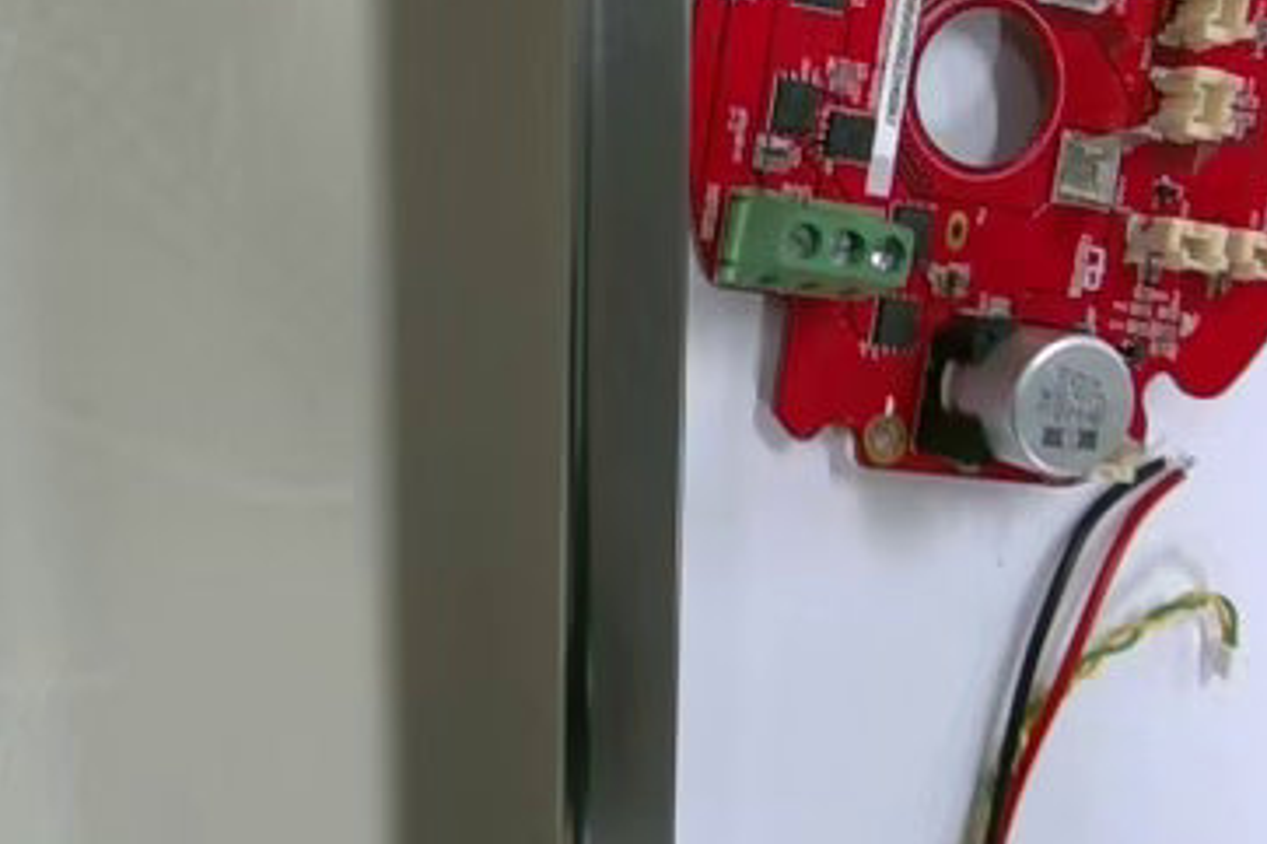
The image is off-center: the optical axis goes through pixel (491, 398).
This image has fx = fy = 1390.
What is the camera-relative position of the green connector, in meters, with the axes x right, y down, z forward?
(0.027, -0.016, 0.143)
